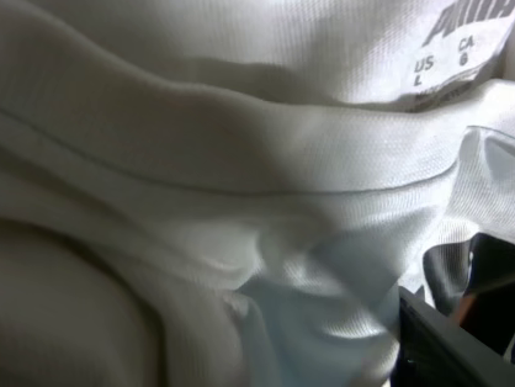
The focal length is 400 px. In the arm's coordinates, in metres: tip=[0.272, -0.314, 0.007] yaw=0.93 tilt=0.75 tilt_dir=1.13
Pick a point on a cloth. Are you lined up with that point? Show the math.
Cloth: at (195, 127)
Where the gripper would land if lowered straight down: (262, 307)
Gap right in the picture: about -0.013 m
Gap up in the picture: about 0.045 m
Picture right, in the arm's axes = (cos(yaw), sin(yaw)) = (cos(0.93), sin(0.93)) = (0.598, 0.802)
Picture up, in the arm's axes = (-sin(yaw), cos(yaw)) = (-0.802, 0.598)
Move = gap right * picture right + gap up * picture up = -0.013 * (0.598, 0.802) + 0.045 * (-0.802, 0.598) = (-0.044, 0.016) m
New position = tip + move = (0.272, -0.314) + (-0.044, 0.016) = (0.228, -0.298) m
Distance to move = sqrt((-0.044)^2 + 0.016^2) = 0.047 m
Lined up (within 0.02 m)? 0.047 >= 0.02, so no
